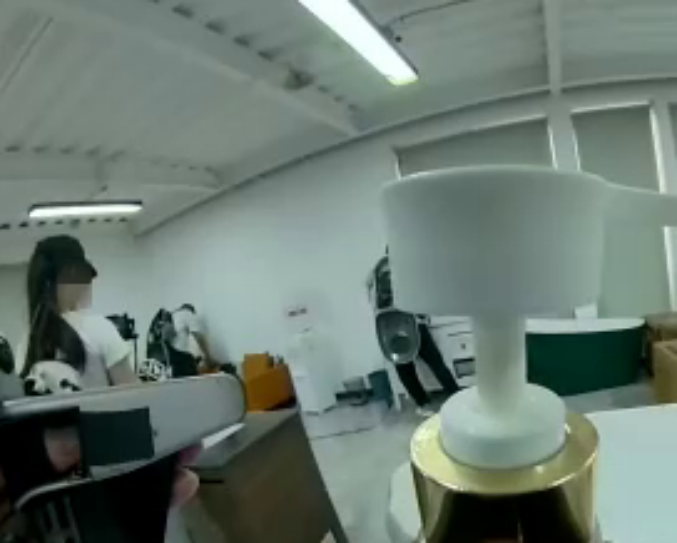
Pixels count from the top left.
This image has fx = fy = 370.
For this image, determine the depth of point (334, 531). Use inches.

About 56.3 in

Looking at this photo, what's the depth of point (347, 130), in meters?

About 3.450 m

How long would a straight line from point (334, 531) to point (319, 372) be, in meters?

About 2.440 m

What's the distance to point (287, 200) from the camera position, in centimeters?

About 426.4 cm

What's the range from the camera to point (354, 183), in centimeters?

About 388.8 cm

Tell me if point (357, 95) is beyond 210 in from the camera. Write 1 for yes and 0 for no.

0

